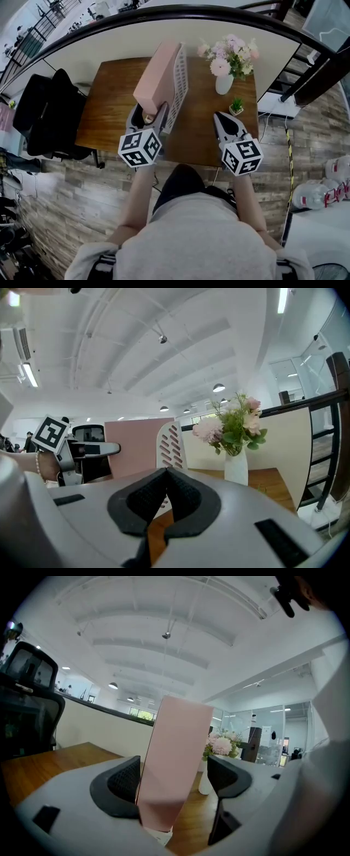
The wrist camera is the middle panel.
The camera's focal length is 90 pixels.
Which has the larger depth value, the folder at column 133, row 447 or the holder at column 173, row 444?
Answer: the holder
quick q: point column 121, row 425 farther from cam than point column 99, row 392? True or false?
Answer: false
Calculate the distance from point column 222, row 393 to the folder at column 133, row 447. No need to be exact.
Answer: 627 cm
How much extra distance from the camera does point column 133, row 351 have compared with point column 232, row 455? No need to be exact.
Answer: 191 cm
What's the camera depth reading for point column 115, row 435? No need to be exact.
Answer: 21 cm
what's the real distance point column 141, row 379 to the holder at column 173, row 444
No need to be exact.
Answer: 429 cm
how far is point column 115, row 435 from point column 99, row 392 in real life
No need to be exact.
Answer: 473 cm
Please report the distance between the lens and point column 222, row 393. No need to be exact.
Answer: 526 cm
